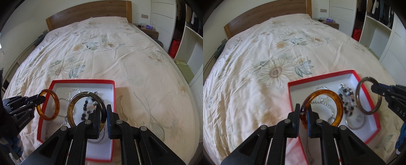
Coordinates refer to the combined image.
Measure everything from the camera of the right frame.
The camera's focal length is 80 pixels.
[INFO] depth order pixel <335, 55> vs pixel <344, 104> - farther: Pixel <335, 55>
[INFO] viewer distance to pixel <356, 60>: 26.3 centimetres
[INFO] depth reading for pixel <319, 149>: 12.9 centimetres
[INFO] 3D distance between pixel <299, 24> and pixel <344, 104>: 90.8 centimetres
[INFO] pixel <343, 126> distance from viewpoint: 6.6 centimetres
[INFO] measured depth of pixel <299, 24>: 67.9 centimetres
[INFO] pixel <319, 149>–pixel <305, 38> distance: 48.9 centimetres
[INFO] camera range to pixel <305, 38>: 39.1 centimetres
